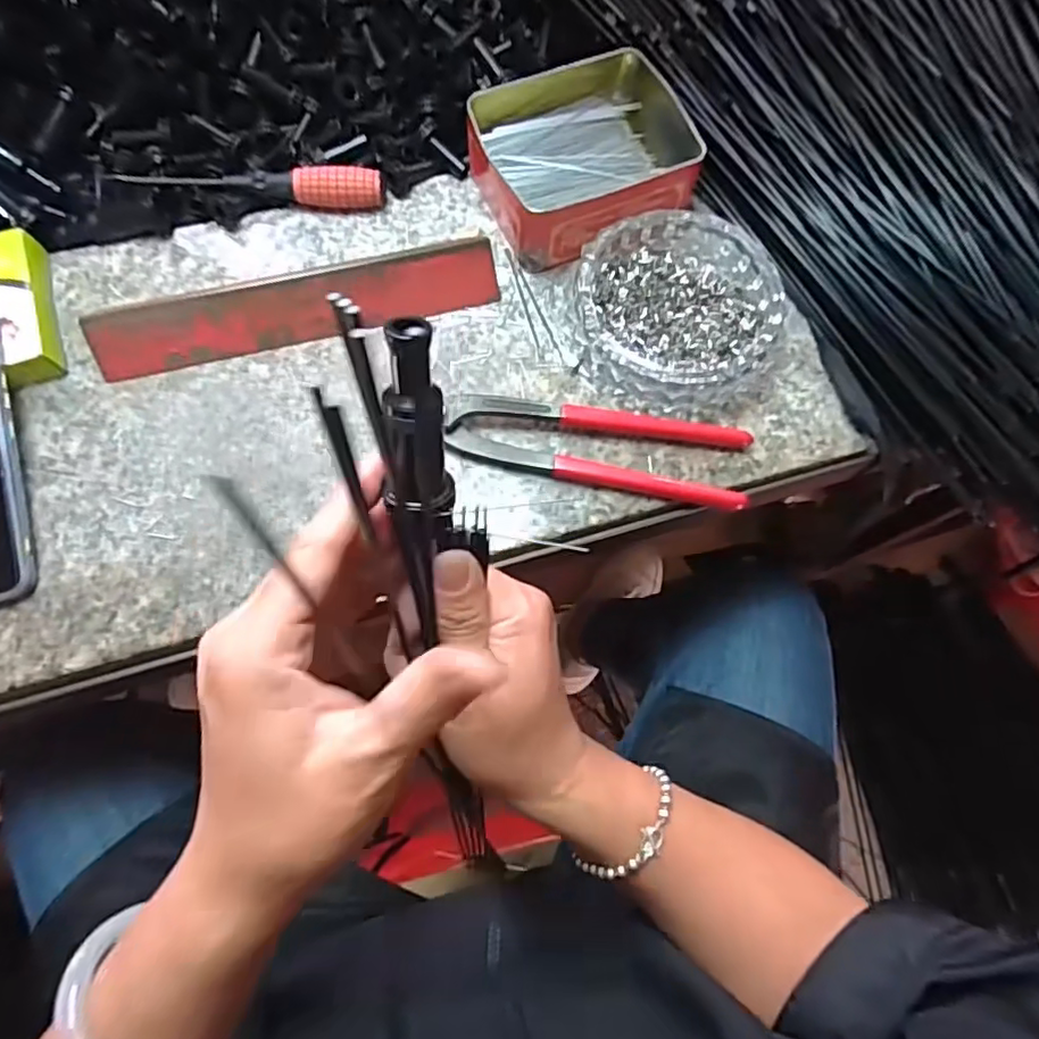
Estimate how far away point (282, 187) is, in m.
0.391
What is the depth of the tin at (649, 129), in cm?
40.5
